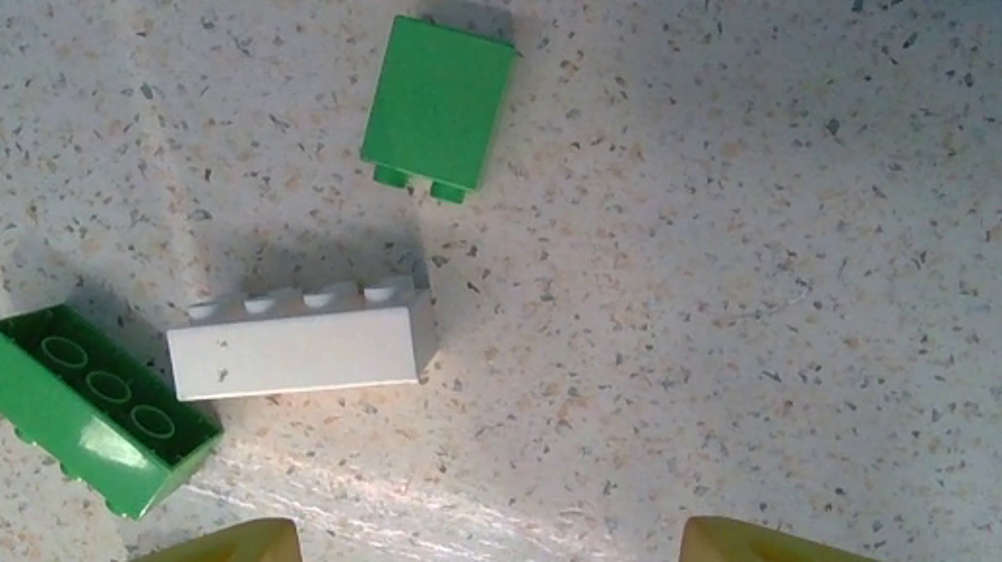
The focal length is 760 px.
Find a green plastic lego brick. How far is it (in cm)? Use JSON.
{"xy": [45, 369], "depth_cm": 19.8}
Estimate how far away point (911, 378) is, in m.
0.204
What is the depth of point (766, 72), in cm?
19.8
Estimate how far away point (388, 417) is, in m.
0.222
